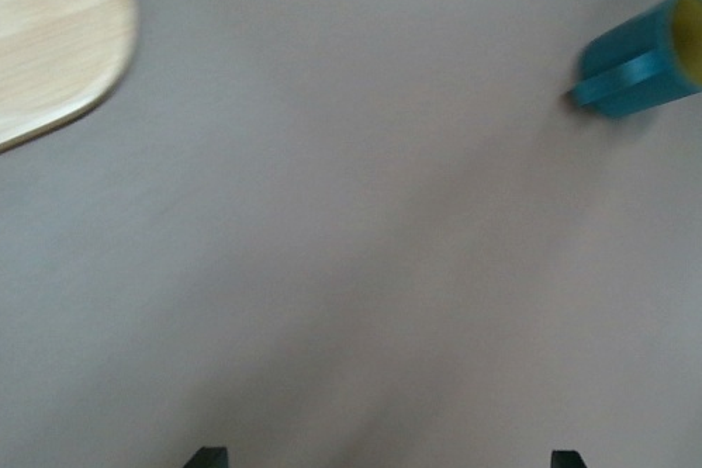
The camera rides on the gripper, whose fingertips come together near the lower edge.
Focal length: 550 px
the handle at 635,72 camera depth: 0.43 m
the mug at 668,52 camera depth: 0.41 m
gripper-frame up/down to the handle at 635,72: 0.18 m up
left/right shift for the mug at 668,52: 0.20 m right
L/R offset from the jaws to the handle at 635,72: 0.18 m right
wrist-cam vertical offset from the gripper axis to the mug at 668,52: 0.19 m up
